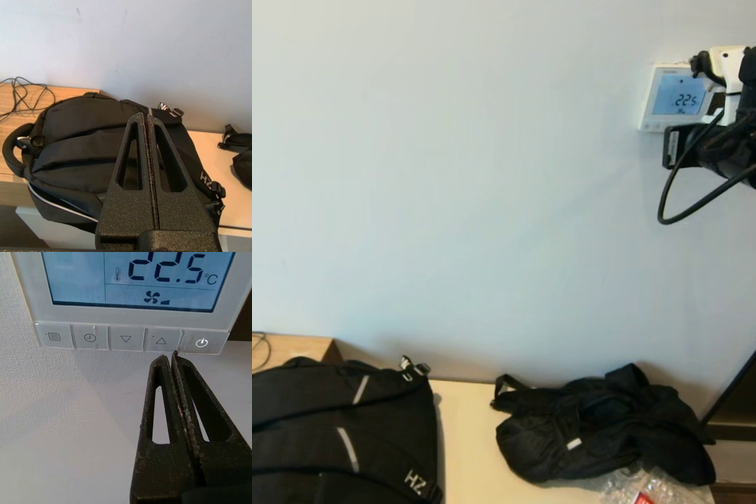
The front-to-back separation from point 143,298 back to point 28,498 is 31.4 centimetres.
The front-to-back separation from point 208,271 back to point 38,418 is 13.0 centimetres.
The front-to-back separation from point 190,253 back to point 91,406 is 11.8 centimetres.
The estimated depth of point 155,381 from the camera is 11.6 centimetres.
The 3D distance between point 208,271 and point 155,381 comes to 5.0 centimetres.
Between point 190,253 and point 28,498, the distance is 43.4 centimetres.
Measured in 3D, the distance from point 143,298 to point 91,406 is 12.3 centimetres.
